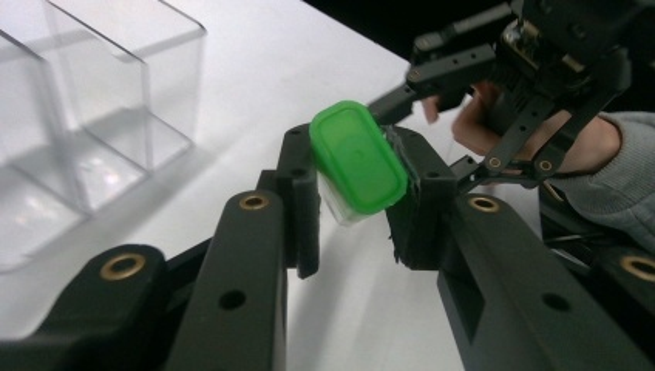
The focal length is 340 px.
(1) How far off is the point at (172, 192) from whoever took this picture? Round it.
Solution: Somewhere near 8 inches.
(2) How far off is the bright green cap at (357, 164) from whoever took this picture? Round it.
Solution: Somewhere near 3 inches.
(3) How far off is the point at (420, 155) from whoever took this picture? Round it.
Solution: Somewhere near 4 inches.
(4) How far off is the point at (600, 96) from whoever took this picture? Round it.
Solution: Somewhere near 6 inches.
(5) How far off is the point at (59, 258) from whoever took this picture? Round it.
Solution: Somewhere near 6 inches.
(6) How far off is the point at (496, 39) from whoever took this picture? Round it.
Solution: Somewhere near 7 inches.
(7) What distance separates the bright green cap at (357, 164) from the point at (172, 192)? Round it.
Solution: It comes to 6 inches.
